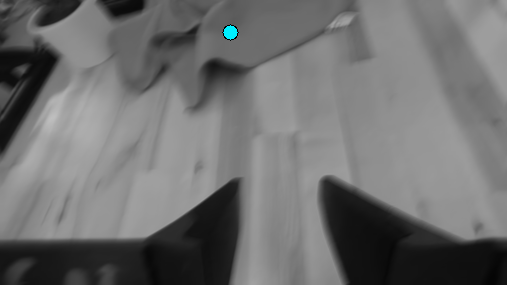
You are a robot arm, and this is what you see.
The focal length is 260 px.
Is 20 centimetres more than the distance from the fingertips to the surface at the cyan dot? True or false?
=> false
